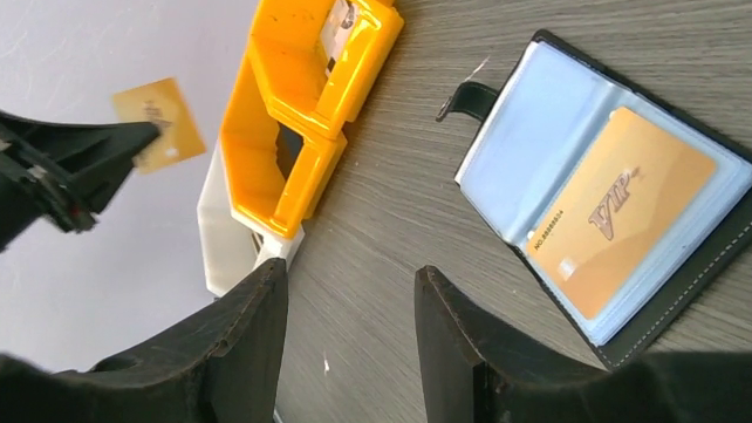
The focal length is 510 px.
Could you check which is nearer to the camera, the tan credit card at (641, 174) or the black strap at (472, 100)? the tan credit card
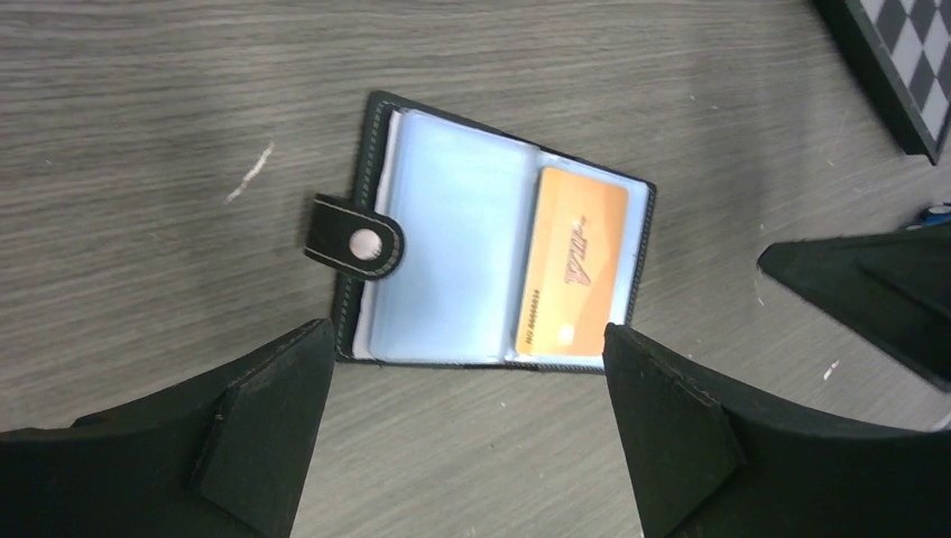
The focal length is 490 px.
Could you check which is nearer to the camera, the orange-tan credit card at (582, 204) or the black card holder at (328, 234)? the black card holder
